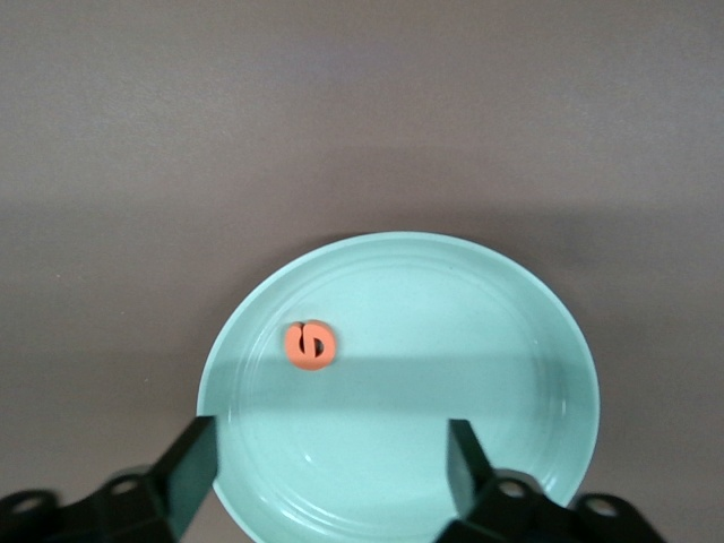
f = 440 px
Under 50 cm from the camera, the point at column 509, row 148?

Yes

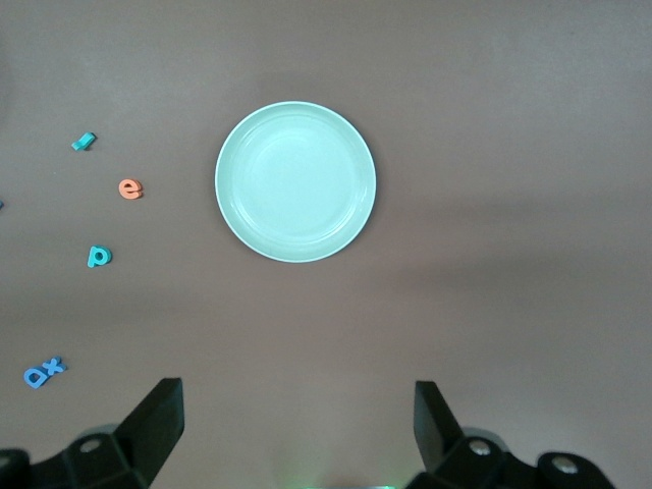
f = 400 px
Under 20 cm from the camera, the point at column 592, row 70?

No

